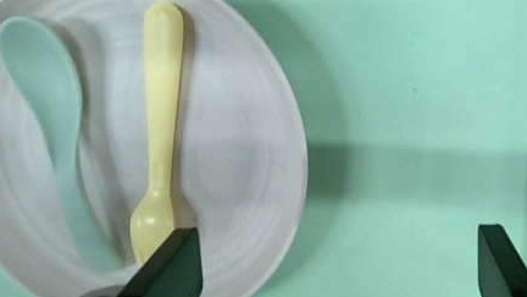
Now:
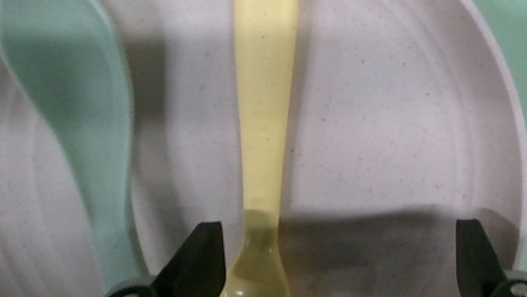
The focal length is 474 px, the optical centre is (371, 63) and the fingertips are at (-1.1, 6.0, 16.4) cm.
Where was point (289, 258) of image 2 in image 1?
[177, 194]
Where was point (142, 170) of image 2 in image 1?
[90, 138]
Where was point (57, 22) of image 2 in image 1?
[35, 51]
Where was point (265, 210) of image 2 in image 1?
[161, 170]
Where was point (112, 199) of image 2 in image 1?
[68, 157]
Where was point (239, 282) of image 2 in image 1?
[146, 213]
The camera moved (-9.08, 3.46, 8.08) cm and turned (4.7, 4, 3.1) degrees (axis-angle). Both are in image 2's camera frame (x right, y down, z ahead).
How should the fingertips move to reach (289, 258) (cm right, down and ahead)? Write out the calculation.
Match in image 1: (177, 194)
Lens distortion: small
Corrected for the turn = (177, 194) rotated by (-4.7, -4, -3.1) degrees = (140, 254)
Parallax in x = 140 − 289 = -149 px
Pixels from centre = 140 − 371 = -231 px
Depth = (focal length × move right − pixels from centre × move ahead) / parallax = (474 × (-9.08) − (-231) × 8.08) / (-149) = (-4303.92 − (-1866.48)) / (-149) = -2437.44 / (-149) = 16.4 cm
Right of the camera = (x − centre x) × depth / focal length = (289 − 371) × 16.4 / 474 = -2.8 cm
Down from the camera = (y − centre y) × depth / focal length = (258 − 63) × 16.4 / 474 = 6.7 cm
Offset = (right, down, depth) − fingertips = (-2.8, 6.7, 16.4) − (-1.1, 6.0, 16.4) = (-1.7, 0.7, 0.0) cm
Would the fingertips close on that exact spot? yes
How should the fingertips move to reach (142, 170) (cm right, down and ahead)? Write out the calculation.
Match in image 1: (90, 138)
Lens distortion: small
Corrected for the turn = (90, 138) rotated by (-4.7, -4, -3.1) degrees = (43, 200)
Parallax in x = 43 − 142 = -99 px
Pixels from centre = 43 − 371 = -328 px
Depth = (focal length × move right − pixels from centre × move ahead) / parallax = (474 × (-9.08) − (-328) × 8.08) / (-99) = (-4303.92 − (-2650.24)) / (-99) = -1653.68 / (-99) = 16.7 cm
Right of the camera = (x − centre x) × depth / focal length = (142 − 371) × 16.7 / 474 = -8.1 cm
Down from the camera = (y − centre y) × depth / focal length = (170 − 63) × 16.7 / 474 = 3.8 cm
Offset = (right, down, depth) − fingertips = (-8.1, 3.8, 16.7) − (-1.1, 6.0, 16.4) = (-7.0, -2.2, 0.3) cm
Would the fingertips close on that exact spot? no
